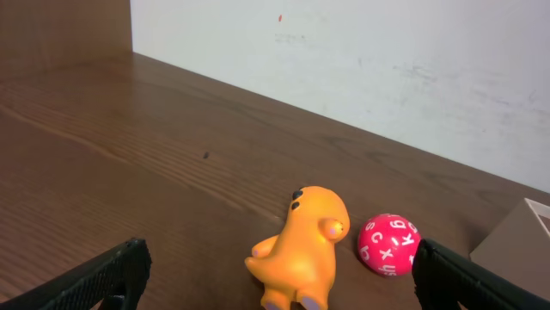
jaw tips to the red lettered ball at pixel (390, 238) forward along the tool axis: 6 in.
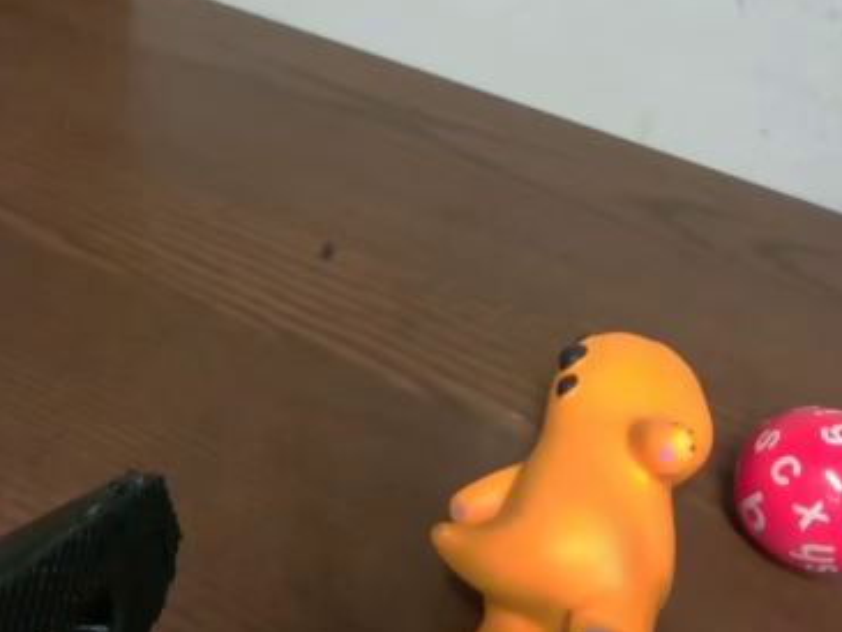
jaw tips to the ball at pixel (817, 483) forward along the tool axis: 6 in.
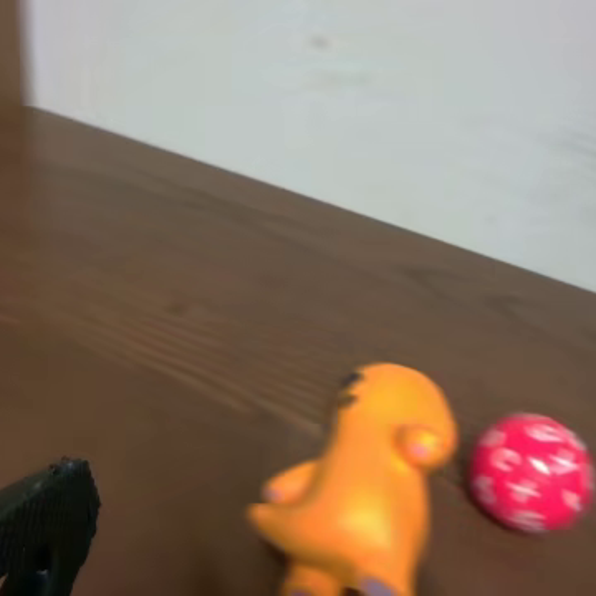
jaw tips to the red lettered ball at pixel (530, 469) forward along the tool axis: 6 in.
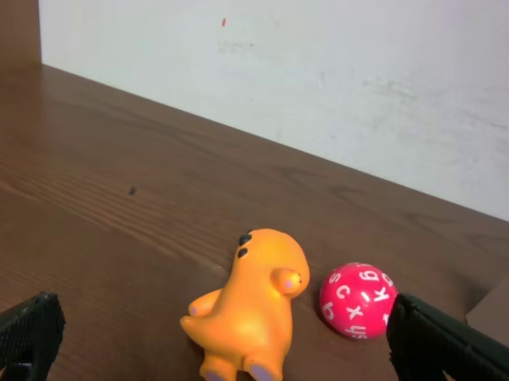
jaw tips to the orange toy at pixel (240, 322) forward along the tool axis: 4 in.
